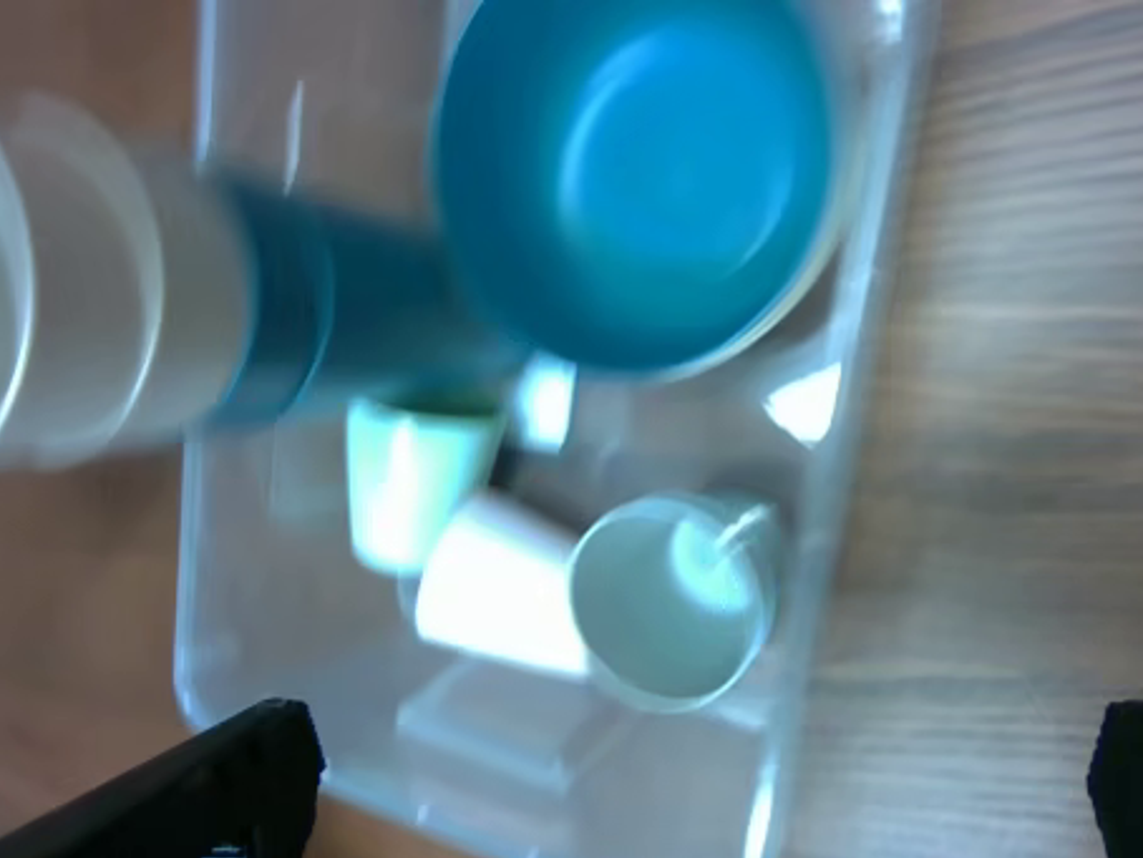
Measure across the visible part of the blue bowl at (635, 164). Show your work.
Actual span ~ 16.2 cm
Edge pixels: (439, 187), (834, 187)
Span in pixels = 834 - 439 = 395 px
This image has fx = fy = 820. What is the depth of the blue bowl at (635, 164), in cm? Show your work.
Depth = focal length * actual span / span in pixels = 820 * 16.2 / 395 = 33.6 cm
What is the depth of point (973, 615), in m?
0.37
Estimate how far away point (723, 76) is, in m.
0.35
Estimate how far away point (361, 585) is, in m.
0.49
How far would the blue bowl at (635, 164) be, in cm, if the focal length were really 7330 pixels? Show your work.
Depth = focal length * actual span / span in pixels = 7330 * 16.2 / 395 = 300.6 cm
